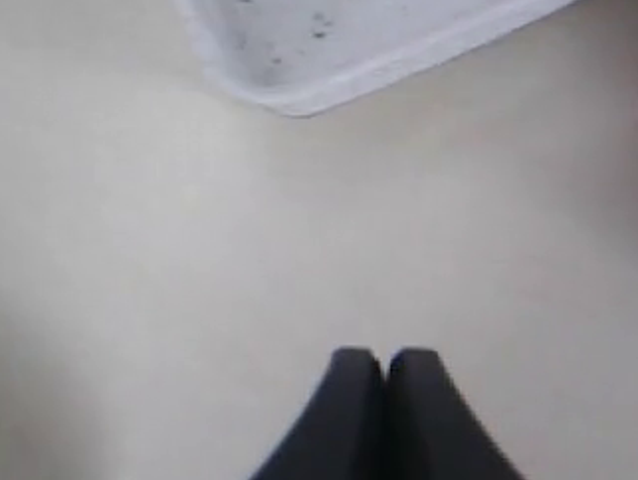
Input: Depth of the surface at (571, 473) from the viewer in cm? Format: JSON
Output: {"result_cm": 30.8}
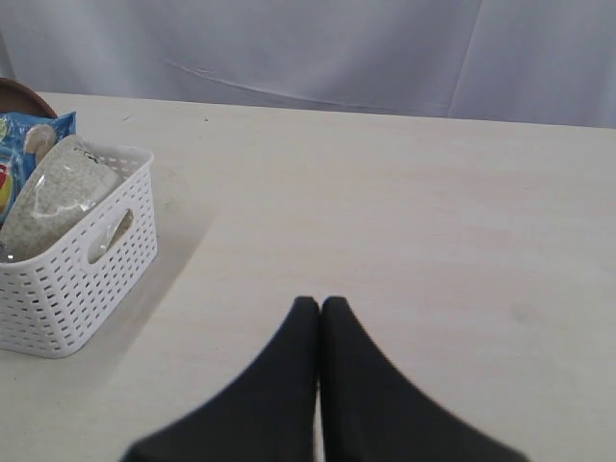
Input: Depth of the surface at (48, 402) from the viewer in cm? Format: JSON
Output: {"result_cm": 29.9}
